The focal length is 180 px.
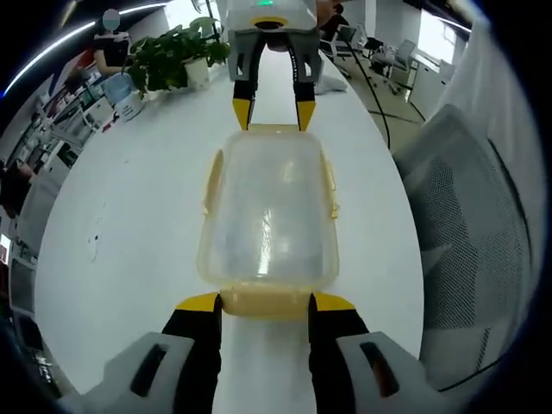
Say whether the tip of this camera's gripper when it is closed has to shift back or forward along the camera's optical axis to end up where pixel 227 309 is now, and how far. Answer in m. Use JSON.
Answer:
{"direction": "back", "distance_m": 0.020}

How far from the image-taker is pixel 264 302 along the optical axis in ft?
0.347

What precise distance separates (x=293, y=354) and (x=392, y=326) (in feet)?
0.422

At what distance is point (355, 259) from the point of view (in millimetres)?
207

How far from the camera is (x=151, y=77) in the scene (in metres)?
0.387

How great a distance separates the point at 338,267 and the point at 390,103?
2.800m

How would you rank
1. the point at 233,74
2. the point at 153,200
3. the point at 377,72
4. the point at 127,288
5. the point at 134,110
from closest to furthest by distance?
the point at 233,74
the point at 127,288
the point at 153,200
the point at 134,110
the point at 377,72

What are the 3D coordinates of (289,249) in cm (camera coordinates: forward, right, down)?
(18.3, 1.7, 4.1)

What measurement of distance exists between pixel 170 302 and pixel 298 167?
0.246 m

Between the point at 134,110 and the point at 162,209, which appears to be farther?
the point at 134,110

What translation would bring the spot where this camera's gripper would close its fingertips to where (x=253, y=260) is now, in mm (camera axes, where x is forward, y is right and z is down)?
(56, -18, 2)

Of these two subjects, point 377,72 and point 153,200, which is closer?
point 153,200

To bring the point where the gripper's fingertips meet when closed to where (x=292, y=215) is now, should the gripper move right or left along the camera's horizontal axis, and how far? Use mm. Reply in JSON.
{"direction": "right", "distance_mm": 24}

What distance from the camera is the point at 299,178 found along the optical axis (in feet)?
0.711

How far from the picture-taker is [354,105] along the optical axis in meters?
0.379

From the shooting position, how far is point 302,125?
19.6 cm

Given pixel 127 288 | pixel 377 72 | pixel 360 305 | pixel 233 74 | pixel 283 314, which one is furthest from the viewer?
pixel 377 72

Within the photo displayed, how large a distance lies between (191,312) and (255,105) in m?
0.438

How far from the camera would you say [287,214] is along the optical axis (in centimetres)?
19.9

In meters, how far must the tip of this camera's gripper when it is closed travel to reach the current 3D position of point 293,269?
0.056

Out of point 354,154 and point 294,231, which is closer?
point 294,231

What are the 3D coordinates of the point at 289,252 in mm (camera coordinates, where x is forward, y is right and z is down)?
(182, 17, 43)

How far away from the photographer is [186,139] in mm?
349

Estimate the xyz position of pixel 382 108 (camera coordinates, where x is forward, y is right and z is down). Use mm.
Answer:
(1800, 1432, -1325)

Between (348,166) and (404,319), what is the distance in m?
0.252

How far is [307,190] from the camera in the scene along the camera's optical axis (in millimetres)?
210

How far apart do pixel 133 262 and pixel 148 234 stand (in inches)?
2.22
